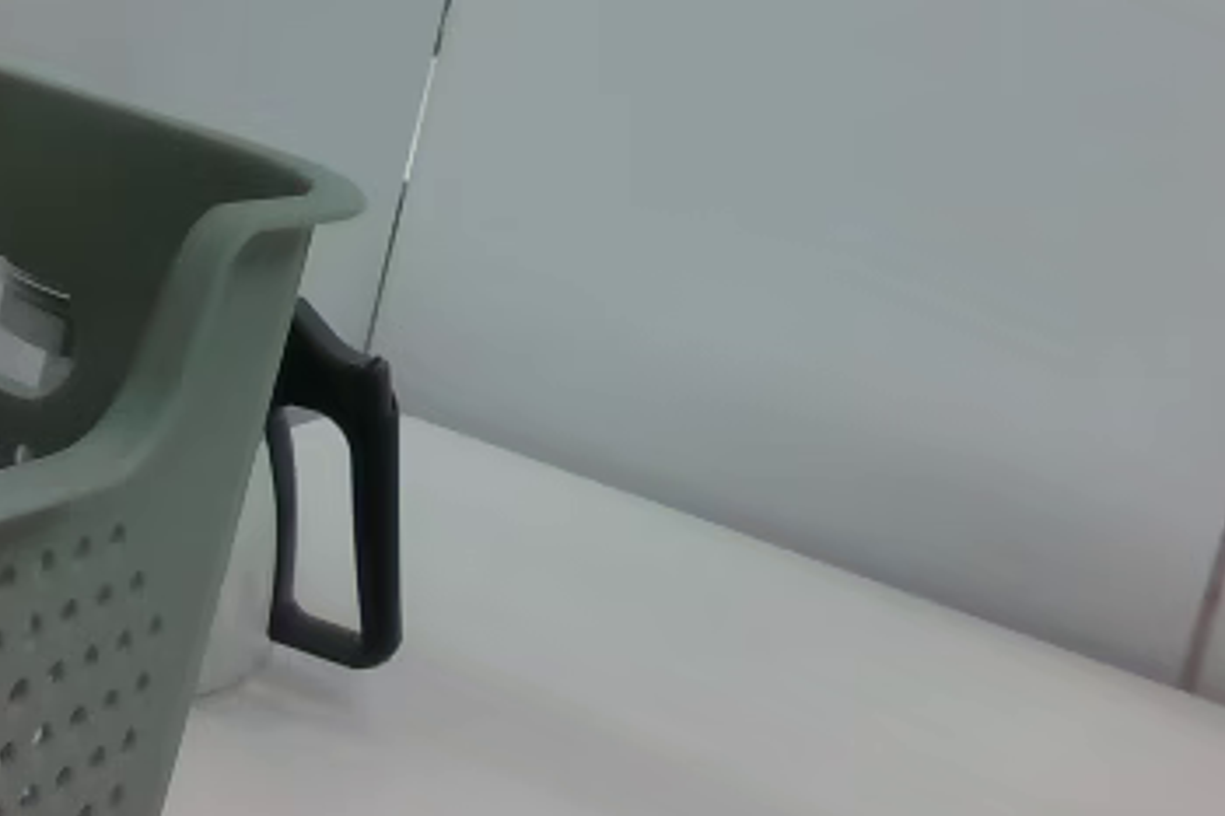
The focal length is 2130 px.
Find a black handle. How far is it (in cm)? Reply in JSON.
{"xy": [330, 379], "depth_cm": 61.5}
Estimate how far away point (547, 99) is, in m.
0.990
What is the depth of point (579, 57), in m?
0.982
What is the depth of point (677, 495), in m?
0.974
